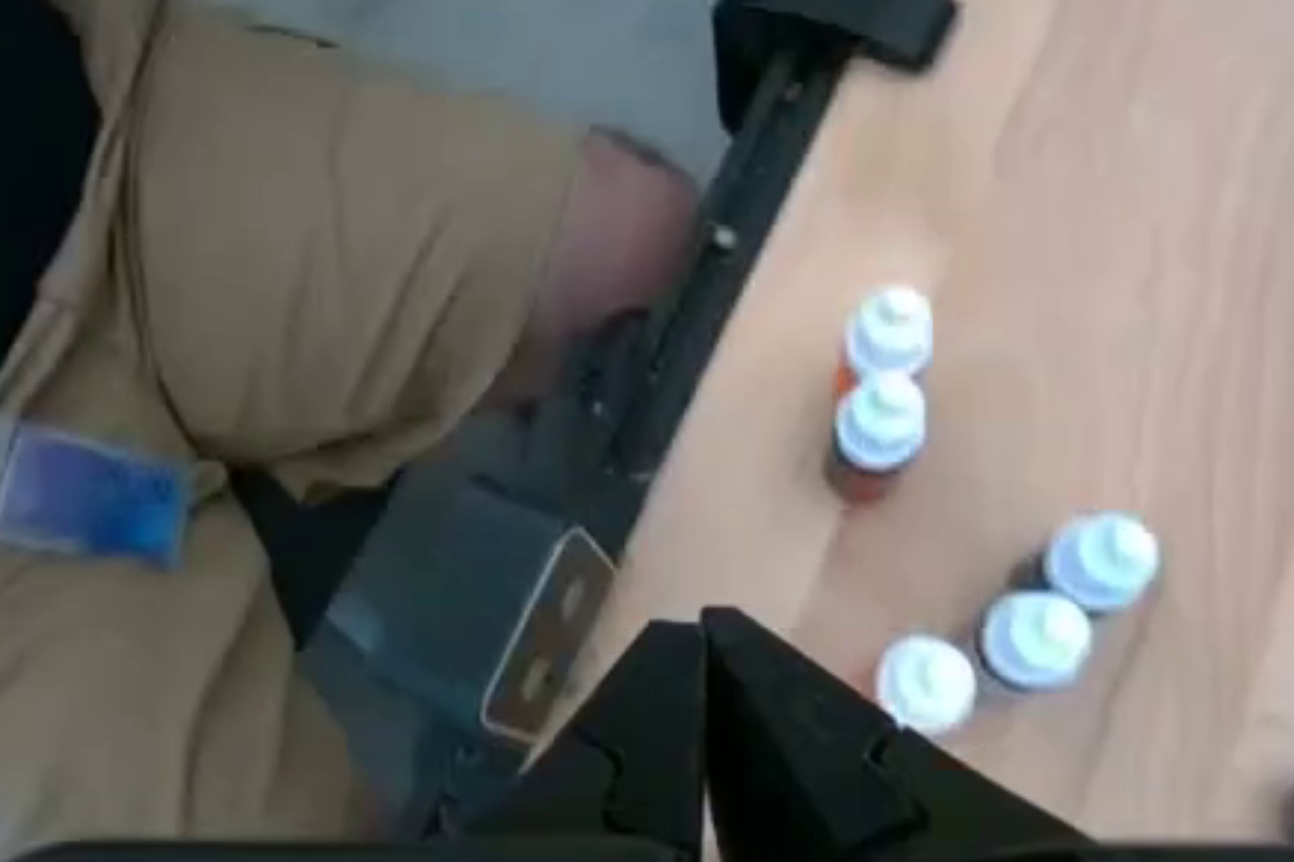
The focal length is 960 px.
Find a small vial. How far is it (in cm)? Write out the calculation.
Position in the image: (1037, 635)
Edges: (981, 641), (1091, 641)
Span in pixels = 1091 - 981 = 110 px
True span ≈ 1.9 cm
Depth = focal length * true span / span in pixels = 960 * 1.9 / 110 = 16.6 cm
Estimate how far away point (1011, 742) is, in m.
0.207
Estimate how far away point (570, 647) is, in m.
0.206
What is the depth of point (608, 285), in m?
0.511
